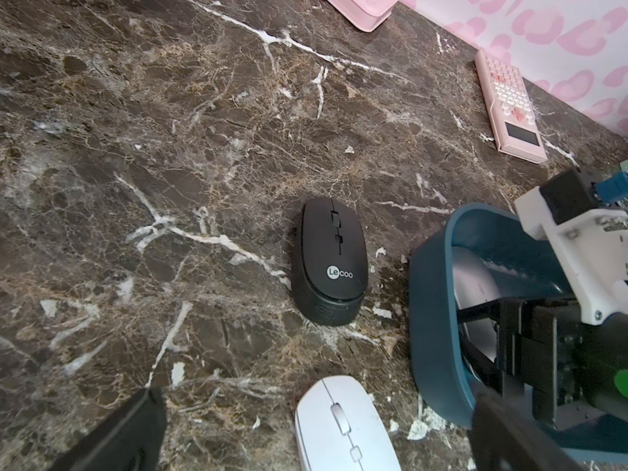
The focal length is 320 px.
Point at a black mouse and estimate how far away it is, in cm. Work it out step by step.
Pixel: (330, 252)
Opposite edges: (329, 198), (329, 325)
Size in the image = 325 − 198 = 127 px
Physical size ≈ 9.4 cm
Distance = focal length × physical size / size in the image = 320 × 9.4 / 127 = 23.7 cm
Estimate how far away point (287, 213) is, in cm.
27.1
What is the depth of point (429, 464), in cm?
23.7
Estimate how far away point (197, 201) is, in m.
0.246
